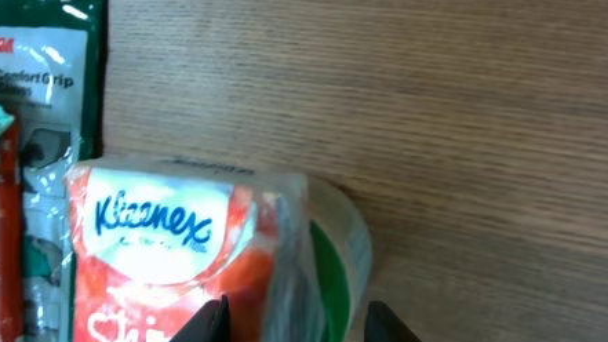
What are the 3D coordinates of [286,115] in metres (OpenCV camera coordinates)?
(-0.008, -0.025, 0.203)

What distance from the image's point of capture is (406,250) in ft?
0.640

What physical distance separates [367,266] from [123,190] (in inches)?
4.55

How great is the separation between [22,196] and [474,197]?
22.4 cm

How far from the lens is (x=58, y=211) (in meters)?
0.229

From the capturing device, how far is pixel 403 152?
0.191 meters

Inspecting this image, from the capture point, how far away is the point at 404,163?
19.1 centimetres

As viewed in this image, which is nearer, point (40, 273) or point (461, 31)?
point (461, 31)

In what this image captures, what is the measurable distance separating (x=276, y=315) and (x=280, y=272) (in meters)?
0.010

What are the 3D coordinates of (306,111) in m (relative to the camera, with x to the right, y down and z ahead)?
(0.001, -0.027, 0.201)

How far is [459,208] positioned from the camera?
18.7 centimetres

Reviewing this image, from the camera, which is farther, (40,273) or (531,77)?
(40,273)

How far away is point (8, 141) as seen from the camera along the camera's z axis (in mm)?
226

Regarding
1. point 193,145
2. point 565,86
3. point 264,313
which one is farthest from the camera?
point 193,145

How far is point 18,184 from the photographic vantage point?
231 millimetres

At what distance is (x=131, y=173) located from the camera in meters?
0.101

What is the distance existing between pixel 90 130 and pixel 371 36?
5.83 inches

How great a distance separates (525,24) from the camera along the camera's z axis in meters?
0.173

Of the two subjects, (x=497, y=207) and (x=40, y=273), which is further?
(x=40, y=273)

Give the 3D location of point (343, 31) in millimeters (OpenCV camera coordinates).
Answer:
(17, -61, 192)

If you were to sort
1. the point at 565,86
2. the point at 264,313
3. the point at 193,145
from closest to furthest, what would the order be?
1. the point at 264,313
2. the point at 565,86
3. the point at 193,145

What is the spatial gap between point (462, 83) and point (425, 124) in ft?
0.072

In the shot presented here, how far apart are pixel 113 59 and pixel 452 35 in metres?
0.164
